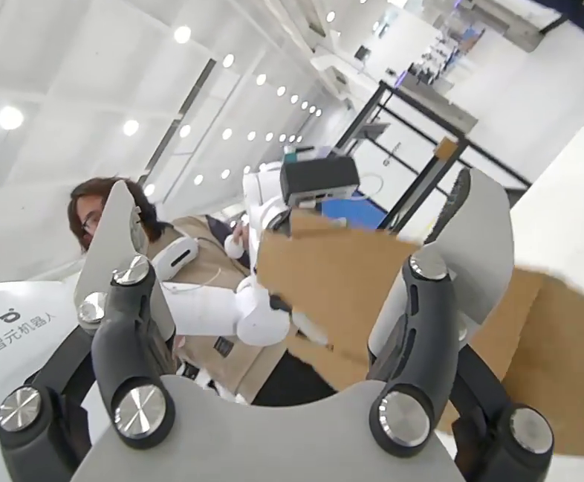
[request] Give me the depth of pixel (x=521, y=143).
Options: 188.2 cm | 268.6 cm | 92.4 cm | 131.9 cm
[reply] 268.6 cm
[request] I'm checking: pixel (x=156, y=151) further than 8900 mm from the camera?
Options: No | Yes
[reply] No
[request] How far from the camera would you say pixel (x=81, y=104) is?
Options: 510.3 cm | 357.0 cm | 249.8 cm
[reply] 357.0 cm
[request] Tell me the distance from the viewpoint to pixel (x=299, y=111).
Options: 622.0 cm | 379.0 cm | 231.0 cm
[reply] 622.0 cm
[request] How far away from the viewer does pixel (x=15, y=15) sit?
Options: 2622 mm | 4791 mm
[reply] 2622 mm
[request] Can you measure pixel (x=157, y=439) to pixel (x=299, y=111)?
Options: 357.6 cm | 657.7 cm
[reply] 657.7 cm
